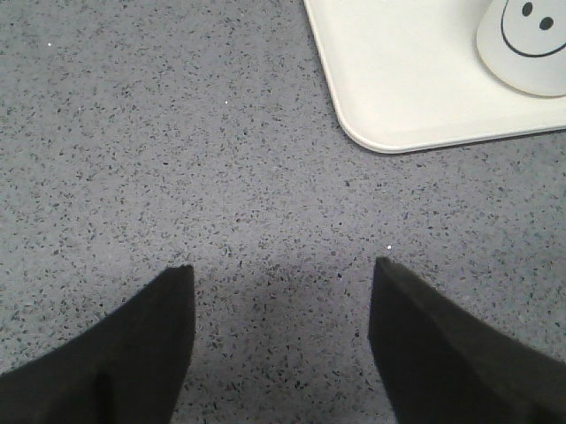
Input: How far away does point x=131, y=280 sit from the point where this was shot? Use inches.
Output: 9.5
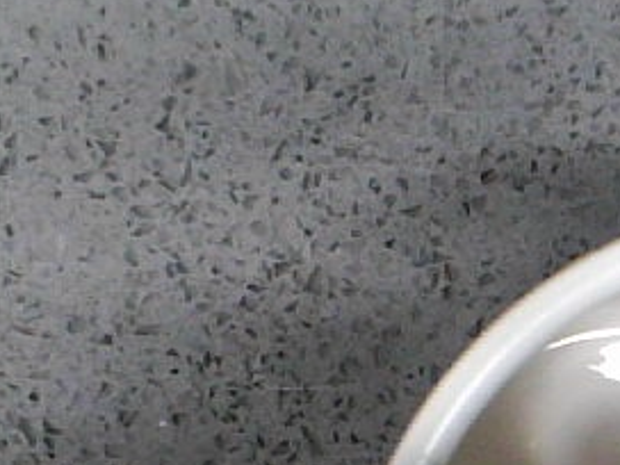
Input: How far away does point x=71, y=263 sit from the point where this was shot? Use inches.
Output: 7.9
